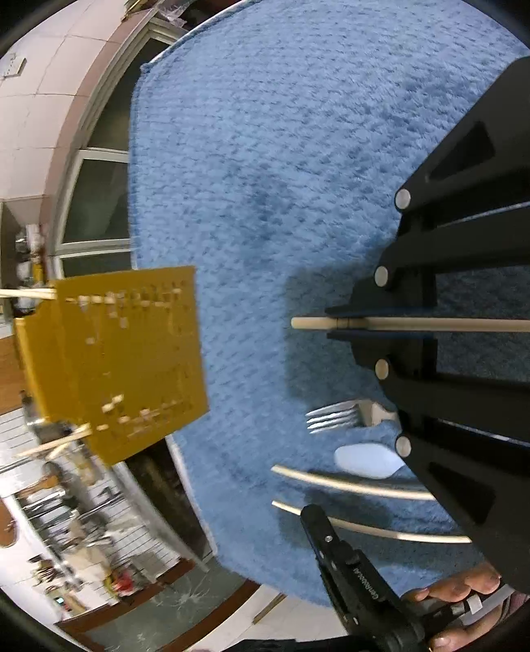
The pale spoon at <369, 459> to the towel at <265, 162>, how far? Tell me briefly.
Straight line: 9.1 inches.
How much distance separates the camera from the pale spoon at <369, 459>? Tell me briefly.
6.0 inches, roughly.
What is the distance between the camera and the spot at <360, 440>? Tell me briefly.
Roughly 6.4 inches.
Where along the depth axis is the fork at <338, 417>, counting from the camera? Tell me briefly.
6.7 inches or so.
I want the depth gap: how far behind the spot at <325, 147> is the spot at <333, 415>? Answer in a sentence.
Depth difference is 1.5 inches.
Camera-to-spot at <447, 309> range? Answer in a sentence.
That's 4.5 inches.
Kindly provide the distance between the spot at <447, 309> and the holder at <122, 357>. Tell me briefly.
Somewhere around 8.7 inches.
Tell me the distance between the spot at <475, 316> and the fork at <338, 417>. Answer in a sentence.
That's roughly 4.6 inches.
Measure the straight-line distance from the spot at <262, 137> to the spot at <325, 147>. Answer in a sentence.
I get 2.1 inches.
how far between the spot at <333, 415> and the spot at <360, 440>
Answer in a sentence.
That's roughly 1.1 inches.
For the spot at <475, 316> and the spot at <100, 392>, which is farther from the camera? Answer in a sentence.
I'd go with the spot at <100, 392>.
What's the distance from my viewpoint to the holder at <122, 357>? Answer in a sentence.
Its depth is about 6.6 inches.
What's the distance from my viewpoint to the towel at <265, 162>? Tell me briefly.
Estimated at 6.2 inches.
